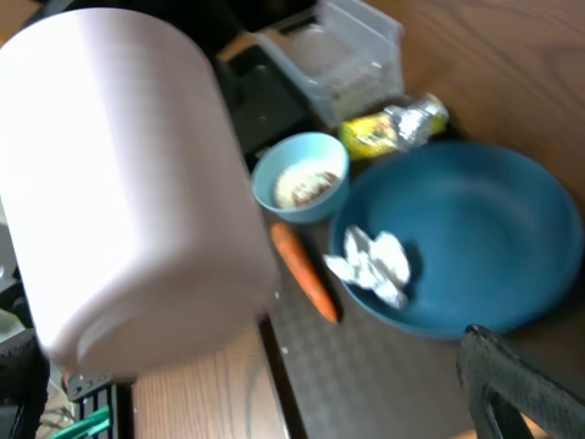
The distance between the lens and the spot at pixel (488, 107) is 48.7 cm.
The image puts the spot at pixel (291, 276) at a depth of 45.6 cm.
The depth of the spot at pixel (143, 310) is 9.0 cm.
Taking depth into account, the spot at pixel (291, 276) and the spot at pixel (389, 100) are 27.6 cm apart.
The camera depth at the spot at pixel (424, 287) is 38.9 cm.
